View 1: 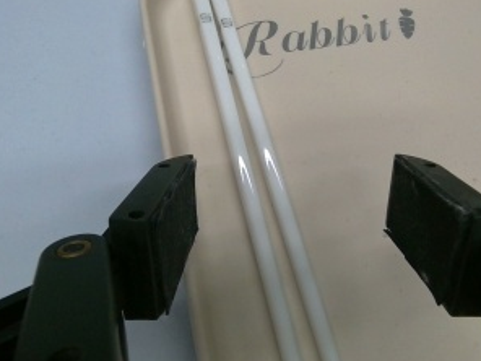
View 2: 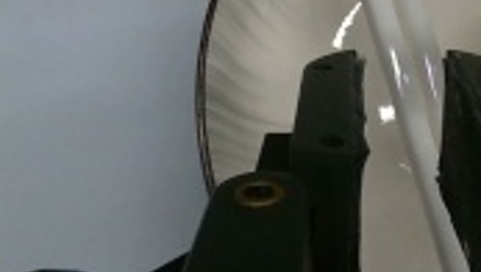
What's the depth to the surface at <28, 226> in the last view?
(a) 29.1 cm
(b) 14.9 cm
b
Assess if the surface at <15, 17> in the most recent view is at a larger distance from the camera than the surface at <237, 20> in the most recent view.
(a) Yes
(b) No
a
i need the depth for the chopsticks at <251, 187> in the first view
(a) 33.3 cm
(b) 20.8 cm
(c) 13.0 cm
c
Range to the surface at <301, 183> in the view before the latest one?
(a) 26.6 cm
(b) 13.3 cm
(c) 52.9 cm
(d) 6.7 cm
b
